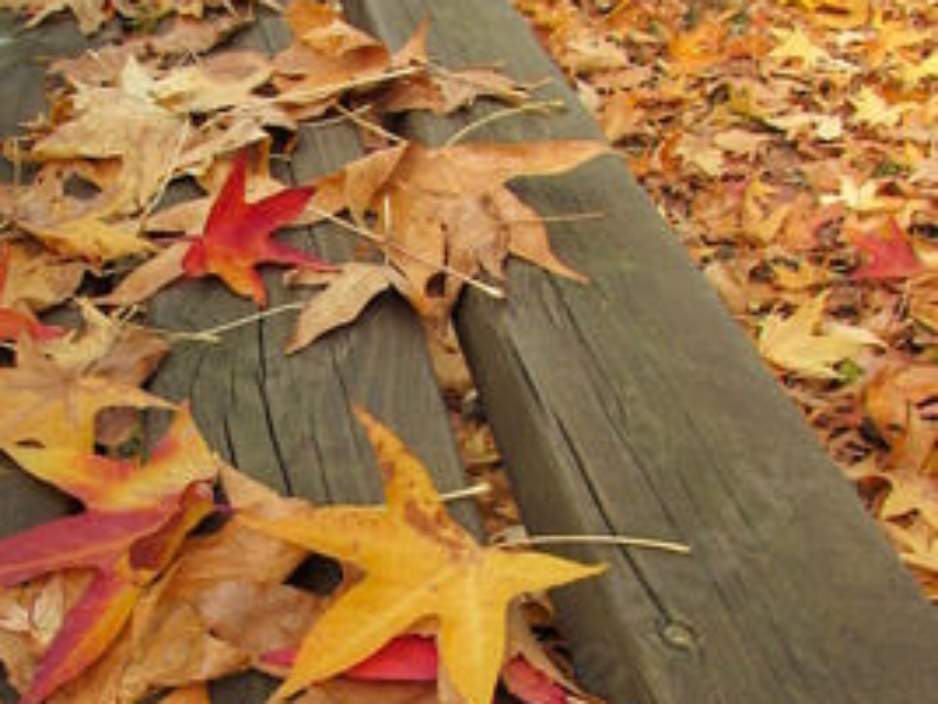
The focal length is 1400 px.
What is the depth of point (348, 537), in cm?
44.8
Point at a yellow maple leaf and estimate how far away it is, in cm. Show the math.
Pixel: (414, 579)
Edge pixels: (246, 516), (505, 614)
Size in the image = √((505 − 246)² + (614 − 516)²) = 277 px
Actual size ≈ 8.8 cm
Distance from the camera = focal length × actual size ÷ size in the image = 1400 × 8.8 ÷ 277 = 44.5 cm
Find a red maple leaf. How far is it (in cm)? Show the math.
Pixel: (246, 236)
Edge pixels: (197, 278), (288, 190)
Size in the image = √((288 − 197)² + (278 − 190)²) = 127 px
Actual size ≈ 5.6 cm
Distance from the camera = focal length × actual size ÷ size in the image = 1400 × 5.6 ÷ 127 = 61.7 cm
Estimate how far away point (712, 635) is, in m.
0.44
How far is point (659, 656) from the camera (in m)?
0.43
